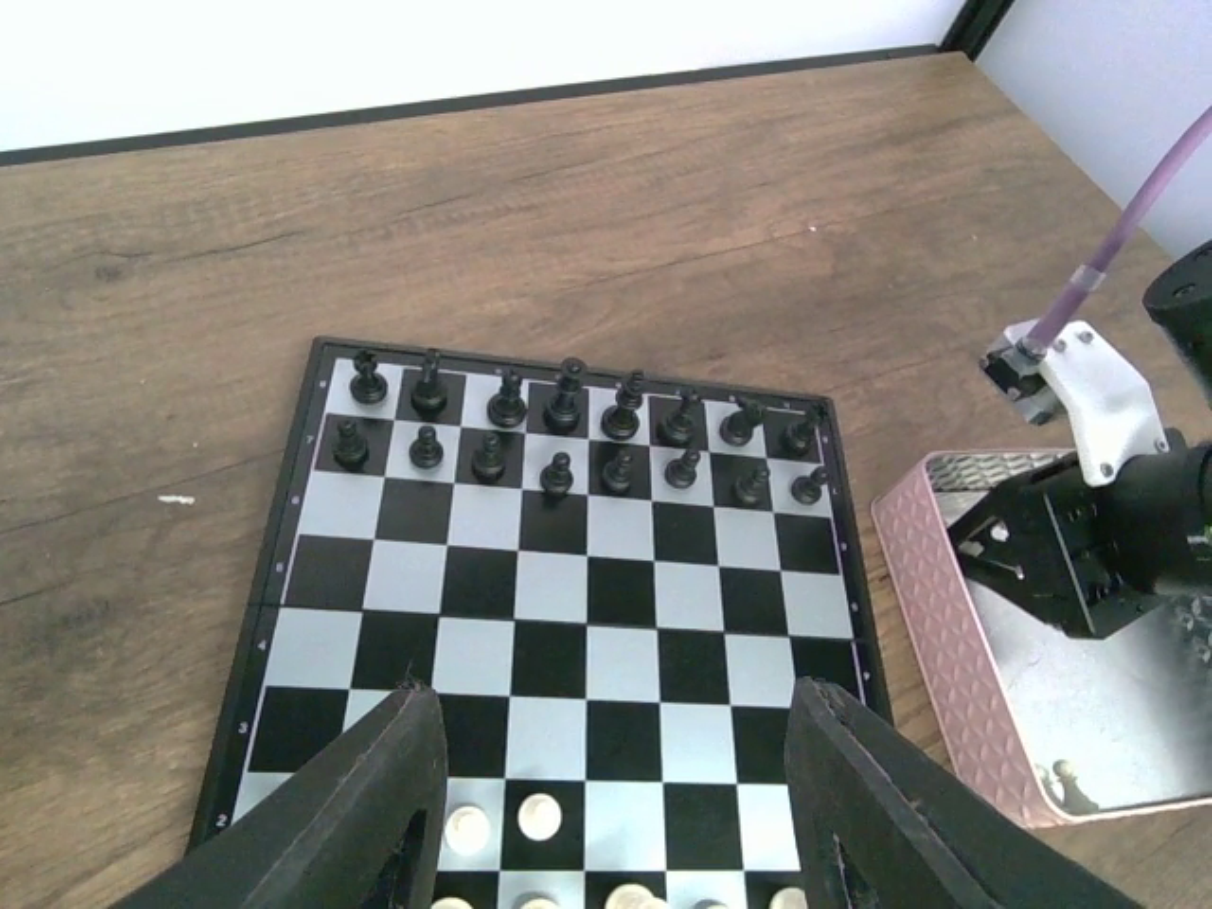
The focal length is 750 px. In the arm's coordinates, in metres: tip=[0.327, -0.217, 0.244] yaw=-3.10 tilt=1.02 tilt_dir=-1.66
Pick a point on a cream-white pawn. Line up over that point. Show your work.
Cream-white pawn: at (468, 828)
Going straight down, the gripper lands at: (499, 862)
Error right in the image: about -0.013 m
Error up in the image: about 0.012 m
Image right, in the arm's axes = (cos(yaw), sin(yaw)) = (cos(-3.10), sin(-3.10)) = (-0.999, -0.042)
Image up, in the arm's axes = (-sin(yaw), cos(yaw)) = (0.042, -0.999)
Move = error right * image right + error up * image up = -0.013 * (-0.999, -0.042) + 0.012 * (0.042, -0.999) = (0.013, -0.011) m
Goal = tip + move = (0.327, -0.217) + (0.013, -0.011) = (0.340, -0.228) m
Length of the move = sqrt(0.013^2 + (-0.011)^2) = 0.017 m
Lined up before the move (within 0.02 m)? 0.017 < 0.02, so yes
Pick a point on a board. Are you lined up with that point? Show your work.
Board: at (612, 644)
Going straight down, the gripper lands at: (499, 862)
Error right in the image: about 0.043 m
Error up in the image: about 0.084 m
Image right, in the arm's axes = (cos(yaw), sin(yaw)) = (cos(-3.10), sin(-3.10)) = (-0.999, -0.042)
Image up, in the arm's axes = (-sin(yaw), cos(yaw)) = (0.042, -0.999)
Move = error right * image right + error up * image up = 0.043 * (-0.999, -0.042) + 0.084 * (0.042, -0.999) = (-0.039, -0.086) m
Goal = tip + move = (0.327, -0.217) + (-0.039, -0.086) = (0.288, -0.303) m
Length of the move = sqrt((-0.039)^2 + (-0.086)^2) = 0.094 m
Lined up (within 0.02 m)? 0.094 >= 0.02, so no
